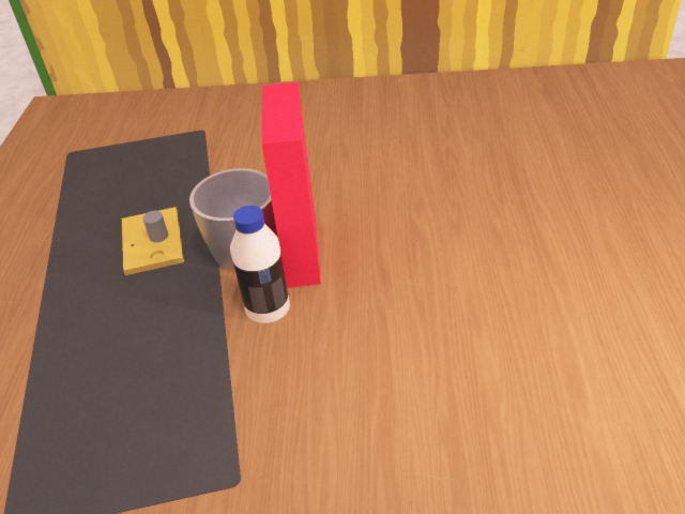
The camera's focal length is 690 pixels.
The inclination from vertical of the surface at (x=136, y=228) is 90 deg.
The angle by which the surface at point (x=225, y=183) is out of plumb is 3 deg.
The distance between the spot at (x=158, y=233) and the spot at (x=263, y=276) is 8 inches.
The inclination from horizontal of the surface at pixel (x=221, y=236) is 85 deg.
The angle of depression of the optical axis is 42 deg.
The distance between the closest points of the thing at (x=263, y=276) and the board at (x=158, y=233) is 4 inches.
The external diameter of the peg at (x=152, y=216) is 1 inch.
